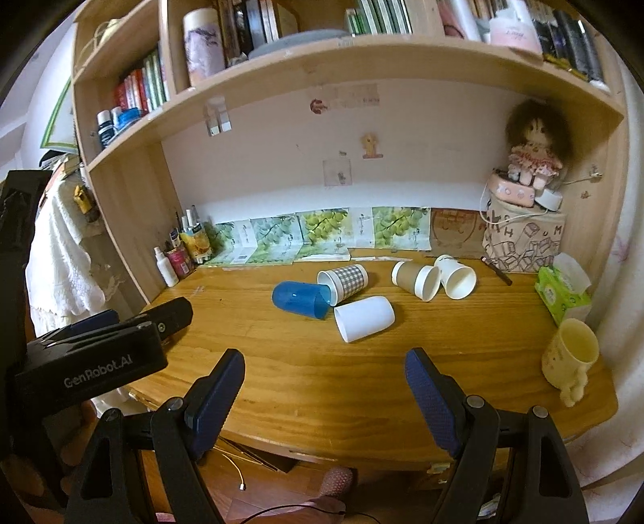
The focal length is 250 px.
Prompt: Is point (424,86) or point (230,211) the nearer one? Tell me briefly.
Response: Point (424,86), I think.

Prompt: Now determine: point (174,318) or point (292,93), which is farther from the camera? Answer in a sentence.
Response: Point (292,93), it's more distant.

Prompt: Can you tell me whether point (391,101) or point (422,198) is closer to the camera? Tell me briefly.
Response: Point (391,101), by the look of it.

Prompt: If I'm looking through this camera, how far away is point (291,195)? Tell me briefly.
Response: Somewhere near 0.648 m.

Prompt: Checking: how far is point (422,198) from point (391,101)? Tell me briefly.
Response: Approximately 0.258 m.

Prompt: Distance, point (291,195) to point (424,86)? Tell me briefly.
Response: About 0.453 m apart.

